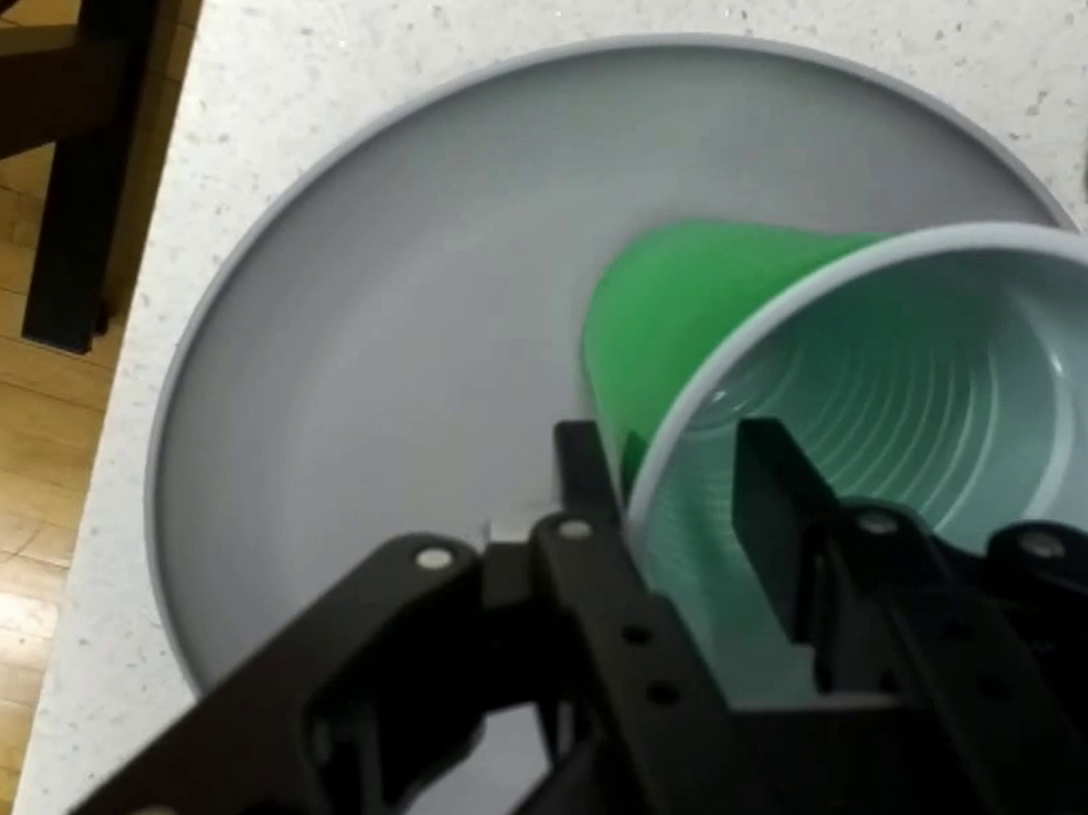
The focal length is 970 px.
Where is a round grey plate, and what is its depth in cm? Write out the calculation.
Position in the image: (377, 373)
Edges: (151, 489), (889, 80)
Size in pixels = sqrt((889 - 151)^2 + (489 - 80)^2) = 844 px
Actual size: about 20.5 cm
Distance = focal length * actual size / size in pixels = 970 * 20.5 / 844 = 23.6 cm
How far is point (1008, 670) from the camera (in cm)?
8.9
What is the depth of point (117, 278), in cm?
112.8
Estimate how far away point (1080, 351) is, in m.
0.163
